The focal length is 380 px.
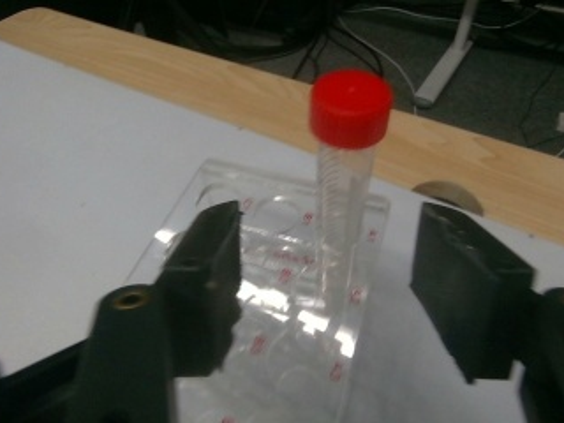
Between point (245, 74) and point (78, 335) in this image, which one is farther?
point (245, 74)

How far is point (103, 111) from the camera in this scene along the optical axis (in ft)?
1.02

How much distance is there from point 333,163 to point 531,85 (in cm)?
151.4

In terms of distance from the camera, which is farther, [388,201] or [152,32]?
[152,32]

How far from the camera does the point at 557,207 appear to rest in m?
0.25

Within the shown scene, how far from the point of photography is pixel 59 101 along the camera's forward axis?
32.3 cm

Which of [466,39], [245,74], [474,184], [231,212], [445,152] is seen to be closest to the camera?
[231,212]

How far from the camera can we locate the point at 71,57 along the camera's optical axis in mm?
407

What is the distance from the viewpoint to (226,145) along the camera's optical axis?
0.901ft

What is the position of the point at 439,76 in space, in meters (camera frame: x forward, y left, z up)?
(1.306, -0.545, 0.465)

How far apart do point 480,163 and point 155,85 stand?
11.44 inches

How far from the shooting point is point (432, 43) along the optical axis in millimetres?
1501

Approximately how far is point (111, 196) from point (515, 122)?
1280 millimetres

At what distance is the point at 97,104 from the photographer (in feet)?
1.04

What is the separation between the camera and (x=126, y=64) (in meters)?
0.39

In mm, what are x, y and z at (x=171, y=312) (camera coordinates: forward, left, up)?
(73, 21, -19)

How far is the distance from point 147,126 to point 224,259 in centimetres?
24.3

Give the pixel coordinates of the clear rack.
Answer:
(286, 353)
